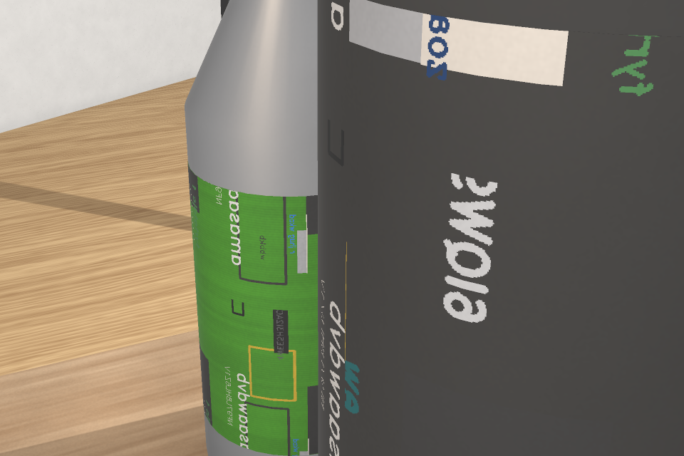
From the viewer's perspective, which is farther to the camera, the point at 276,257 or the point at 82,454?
the point at 82,454

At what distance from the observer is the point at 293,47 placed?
21.6 cm

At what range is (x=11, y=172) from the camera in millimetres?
2929

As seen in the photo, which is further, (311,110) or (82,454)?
(82,454)

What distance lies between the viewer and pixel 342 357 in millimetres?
148

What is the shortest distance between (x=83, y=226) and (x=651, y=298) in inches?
100.39

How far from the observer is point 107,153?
10.156ft

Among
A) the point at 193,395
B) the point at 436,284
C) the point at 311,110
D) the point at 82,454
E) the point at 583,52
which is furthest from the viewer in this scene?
the point at 193,395

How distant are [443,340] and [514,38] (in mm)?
44

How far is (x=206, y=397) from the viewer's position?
26.4 centimetres

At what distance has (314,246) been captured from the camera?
0.747ft

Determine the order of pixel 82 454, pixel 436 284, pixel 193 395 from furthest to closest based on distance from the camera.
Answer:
pixel 193 395 → pixel 82 454 → pixel 436 284

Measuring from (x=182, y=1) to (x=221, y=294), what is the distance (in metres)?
3.762

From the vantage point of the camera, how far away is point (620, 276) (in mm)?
114

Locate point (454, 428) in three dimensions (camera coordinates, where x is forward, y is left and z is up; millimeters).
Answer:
(132, -16, -29)

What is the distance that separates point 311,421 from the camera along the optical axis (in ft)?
0.818

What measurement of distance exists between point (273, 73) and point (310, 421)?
9.5cm

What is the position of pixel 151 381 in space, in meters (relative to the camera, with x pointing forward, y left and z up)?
(0.312, 0.065, -0.052)

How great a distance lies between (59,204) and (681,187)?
8.956ft

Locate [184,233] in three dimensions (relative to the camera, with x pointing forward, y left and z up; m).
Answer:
(2.516, 0.432, -0.015)

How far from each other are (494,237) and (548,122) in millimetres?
17

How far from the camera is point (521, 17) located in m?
0.105

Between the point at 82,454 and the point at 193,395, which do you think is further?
the point at 193,395
